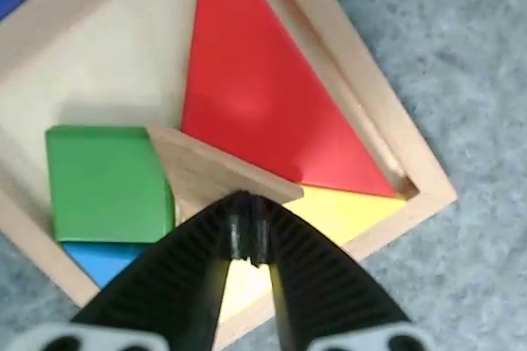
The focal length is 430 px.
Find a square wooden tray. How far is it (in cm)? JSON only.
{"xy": [362, 81], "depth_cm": 12.5}
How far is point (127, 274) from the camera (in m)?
0.088
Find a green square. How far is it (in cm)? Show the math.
Position in the image: (105, 182)
Edge pixels: (50, 184), (168, 184)
Size in the image = 168 − 50 = 118 px
Real size ≈ 3.3 cm
Distance = focal length × real size / size in the image = 430 × 3.3 / 118 = 12.0 cm
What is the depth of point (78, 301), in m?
0.139
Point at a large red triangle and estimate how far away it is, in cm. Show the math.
Position in the image: (256, 85)
Edge pixels: (190, 135), (305, 57)
Size in the image = √((305 − 190)² + (135 − 57)²) = 139 px
Real size ≈ 4.0 cm
Distance = focal length × real size / size in the image = 430 × 4.0 / 139 = 12.4 cm
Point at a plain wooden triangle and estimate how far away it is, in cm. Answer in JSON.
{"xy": [208, 166], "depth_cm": 12.4}
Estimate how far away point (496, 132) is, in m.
0.140
